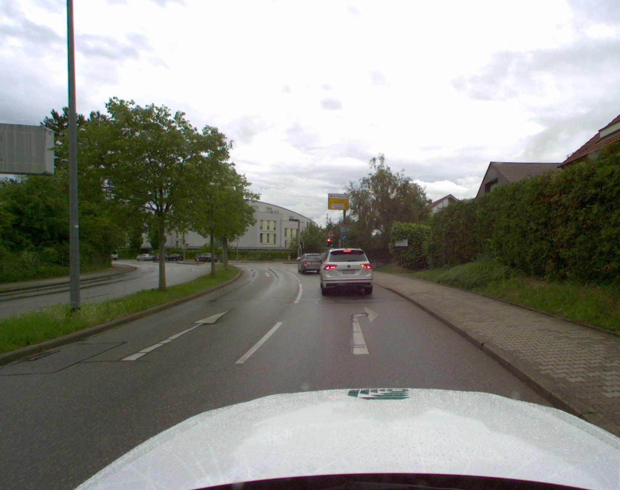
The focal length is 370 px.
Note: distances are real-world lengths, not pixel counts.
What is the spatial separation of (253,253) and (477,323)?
6764 cm

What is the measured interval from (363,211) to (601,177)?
26.8 meters

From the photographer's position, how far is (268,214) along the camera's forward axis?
82.5 m

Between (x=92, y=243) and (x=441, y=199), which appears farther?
(x=441, y=199)

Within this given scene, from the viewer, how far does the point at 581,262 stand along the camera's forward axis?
7121 mm

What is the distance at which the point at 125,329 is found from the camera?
8.39 meters

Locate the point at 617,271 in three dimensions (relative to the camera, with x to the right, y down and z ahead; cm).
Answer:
(577, 49, 608)

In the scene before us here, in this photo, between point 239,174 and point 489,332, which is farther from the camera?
point 239,174

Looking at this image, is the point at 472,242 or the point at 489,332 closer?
the point at 489,332

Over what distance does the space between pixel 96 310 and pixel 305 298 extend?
564 cm

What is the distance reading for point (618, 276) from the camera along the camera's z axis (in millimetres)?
5999

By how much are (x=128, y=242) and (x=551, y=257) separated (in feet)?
136

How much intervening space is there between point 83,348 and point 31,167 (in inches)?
588

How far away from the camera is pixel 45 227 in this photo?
1100 inches

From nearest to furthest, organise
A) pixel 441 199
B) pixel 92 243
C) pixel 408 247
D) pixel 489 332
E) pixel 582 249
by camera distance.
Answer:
pixel 489 332
pixel 582 249
pixel 408 247
pixel 92 243
pixel 441 199

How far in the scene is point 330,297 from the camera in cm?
1241

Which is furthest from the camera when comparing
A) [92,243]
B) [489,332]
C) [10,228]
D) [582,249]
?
[92,243]

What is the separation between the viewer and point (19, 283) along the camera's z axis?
73.4ft

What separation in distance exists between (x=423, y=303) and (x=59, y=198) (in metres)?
29.0

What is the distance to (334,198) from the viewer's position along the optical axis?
3528 centimetres

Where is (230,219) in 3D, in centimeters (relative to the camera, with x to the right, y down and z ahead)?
(-377, -124, 1949)

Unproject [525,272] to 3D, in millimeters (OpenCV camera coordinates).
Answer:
(6448, 813, 10125)

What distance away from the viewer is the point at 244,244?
270 feet
